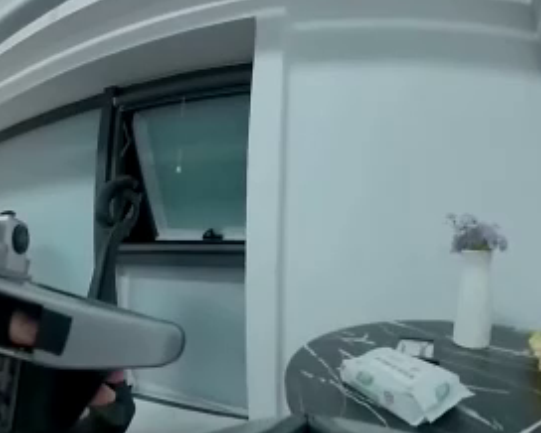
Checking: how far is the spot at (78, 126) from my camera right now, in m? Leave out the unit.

1.73

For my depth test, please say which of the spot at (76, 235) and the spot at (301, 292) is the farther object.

spot at (76, 235)

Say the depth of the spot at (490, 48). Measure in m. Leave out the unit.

0.88

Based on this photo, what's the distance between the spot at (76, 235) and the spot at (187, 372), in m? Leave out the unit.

1.01

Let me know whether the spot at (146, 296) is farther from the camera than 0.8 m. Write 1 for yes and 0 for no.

1

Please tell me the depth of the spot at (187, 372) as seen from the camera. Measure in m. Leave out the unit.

1.42

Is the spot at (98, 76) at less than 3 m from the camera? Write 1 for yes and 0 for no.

1

